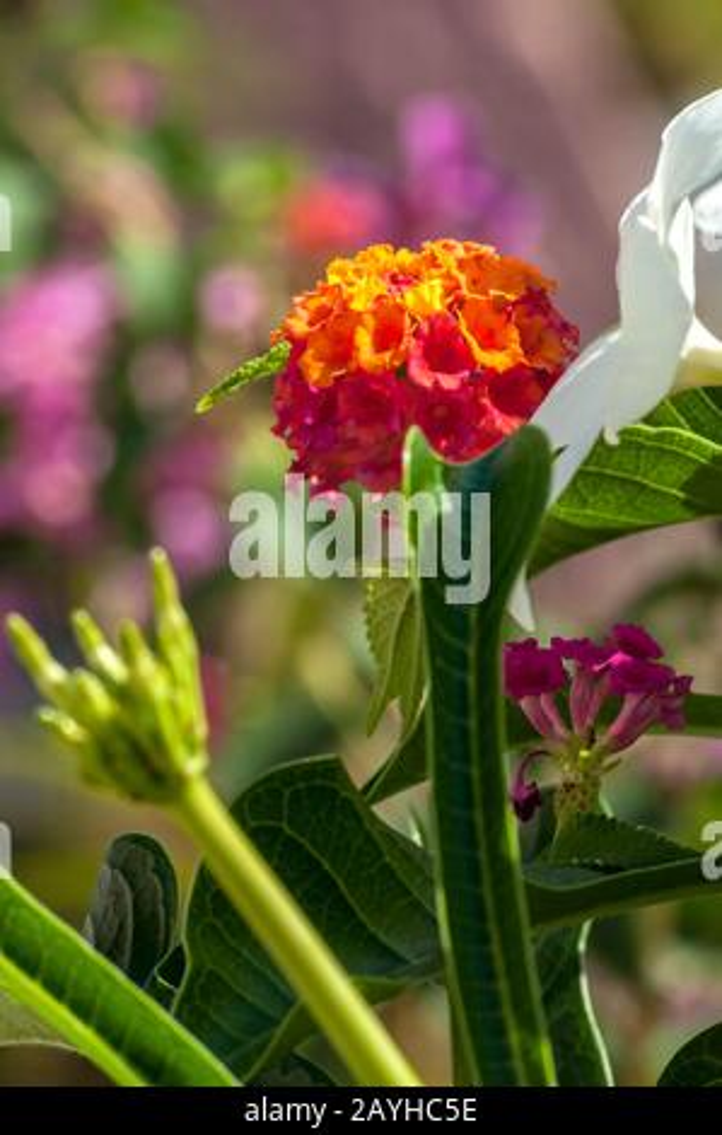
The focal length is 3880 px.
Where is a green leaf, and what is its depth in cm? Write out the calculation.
Location: (481, 781)
Opposite edges: (486, 457), (486, 1080)
Size in the image = 1080 - 457 = 623 px
Real size ≈ 6.4 cm
Distance = focal length · real size / size in the image = 3880 · 6.4 / 623 = 39.9 cm
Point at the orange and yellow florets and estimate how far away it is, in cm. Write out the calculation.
Location: (416, 358)
Opposite edges: (278, 414), (551, 303)
Size in the image = √((551 - 278)² + (414 - 303)²) = 295 px
Real size ≈ 3.6 cm
Distance = focal length · real size / size in the image = 3880 · 3.6 / 295 = 47.3 cm
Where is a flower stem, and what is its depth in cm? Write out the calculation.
Location: (293, 940)
Opposite edges: (184, 788), (394, 1085)
Size in the image = √((394 - 184)² + (1085 - 788)²) = 364 px
Real size ≈ 3.4 cm
Distance = focal length · real size / size in the image = 3880 · 3.4 / 364 = 36.2 cm
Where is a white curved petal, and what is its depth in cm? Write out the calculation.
Location: (650, 310)
Opposite edges: (636, 421), (682, 204)
Size in the image = √((682 - 636)² + (421 - 204)²) = 222 px
Real size ≈ 2.5 cm
Distance = focal length · real size / size in the image = 3880 · 2.5 / 222 = 43.7 cm
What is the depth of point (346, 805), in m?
0.439
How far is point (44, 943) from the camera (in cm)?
39.6
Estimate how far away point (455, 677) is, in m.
0.403
